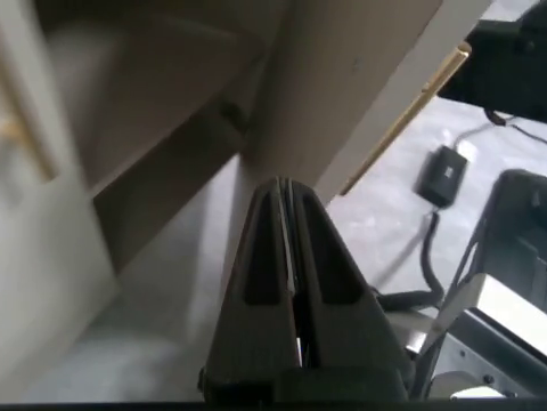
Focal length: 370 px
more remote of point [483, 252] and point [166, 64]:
Point [166, 64]
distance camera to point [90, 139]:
445 millimetres
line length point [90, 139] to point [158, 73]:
148 millimetres
